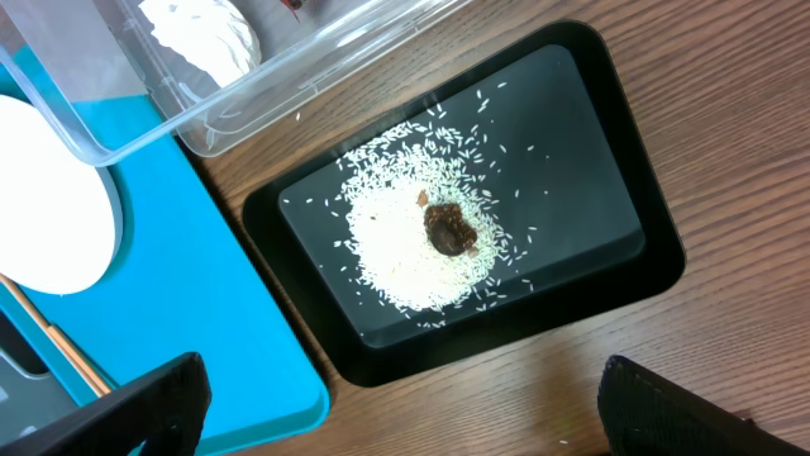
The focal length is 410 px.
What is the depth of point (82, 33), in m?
0.271
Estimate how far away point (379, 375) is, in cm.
36.2
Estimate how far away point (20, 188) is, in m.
0.382
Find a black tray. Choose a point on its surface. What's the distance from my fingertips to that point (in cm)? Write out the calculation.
Where the fingertips would meet: pixel (400, 377), depth ≈ 9.5 cm
Black tray: pixel (605, 260), depth ≈ 30.9 cm
Ahead = object depth - fingertip depth = 30.9 - 9.5 = 21.4 cm
Right of the fingertips ≈ 15.4 cm
Down from the fingertips ≈ -0.9 cm
Total distance = √(ahead² + right² + down²) = √(21.4² + 15.4² + (-0.9)²) = 26.4 cm
